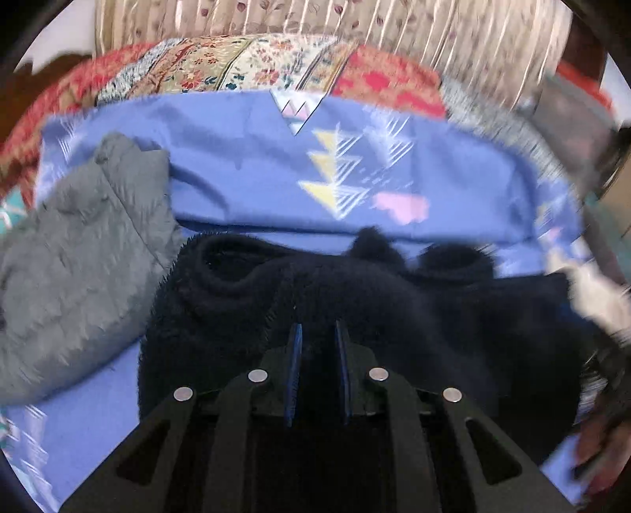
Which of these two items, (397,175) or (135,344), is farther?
(397,175)

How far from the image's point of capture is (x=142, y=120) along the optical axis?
0.858ft

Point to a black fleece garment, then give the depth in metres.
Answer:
(355,316), 0.153 metres

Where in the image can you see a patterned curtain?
(355, 19)

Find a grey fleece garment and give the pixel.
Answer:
(79, 252)

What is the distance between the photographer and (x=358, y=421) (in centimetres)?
6.3

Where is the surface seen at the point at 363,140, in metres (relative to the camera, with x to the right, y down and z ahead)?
(0.069, -0.188, 0.315)

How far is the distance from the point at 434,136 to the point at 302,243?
281 mm

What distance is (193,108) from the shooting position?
0.274 metres

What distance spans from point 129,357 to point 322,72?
500mm

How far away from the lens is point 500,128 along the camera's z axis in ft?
1.192

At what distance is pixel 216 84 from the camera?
0.280m

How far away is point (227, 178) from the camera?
288 millimetres

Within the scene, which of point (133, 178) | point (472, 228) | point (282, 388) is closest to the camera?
point (282, 388)

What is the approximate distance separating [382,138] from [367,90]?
0.373 feet

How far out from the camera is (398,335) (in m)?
0.154

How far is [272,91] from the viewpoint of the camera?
29.3 cm

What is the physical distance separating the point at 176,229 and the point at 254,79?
273 millimetres

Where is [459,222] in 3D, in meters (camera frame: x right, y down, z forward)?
(0.234, -0.076, 0.343)

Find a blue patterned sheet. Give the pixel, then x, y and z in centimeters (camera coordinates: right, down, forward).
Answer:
(256, 169), at (-8.0, -13.3, 29.9)

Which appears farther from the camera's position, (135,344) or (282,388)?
(135,344)
